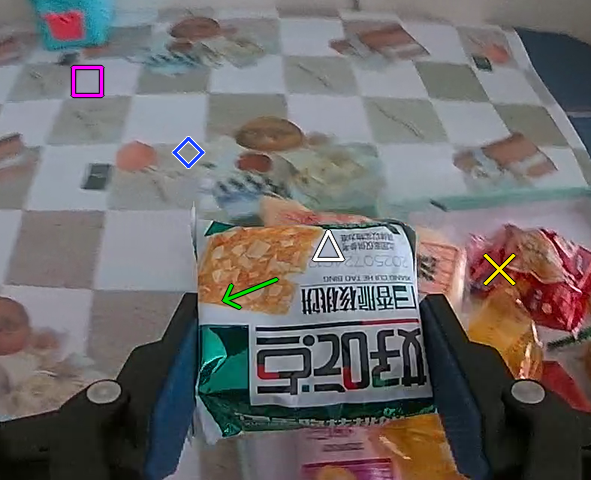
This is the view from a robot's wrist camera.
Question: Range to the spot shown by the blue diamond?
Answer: 33.8 centimeters

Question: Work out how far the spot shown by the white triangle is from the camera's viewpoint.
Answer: 11.9 centimeters

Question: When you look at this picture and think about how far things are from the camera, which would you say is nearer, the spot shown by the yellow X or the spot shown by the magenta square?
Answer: the spot shown by the yellow X

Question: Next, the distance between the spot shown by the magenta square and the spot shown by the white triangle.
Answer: 35.9 centimeters

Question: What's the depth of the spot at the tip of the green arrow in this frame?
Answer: 11.3 centimeters

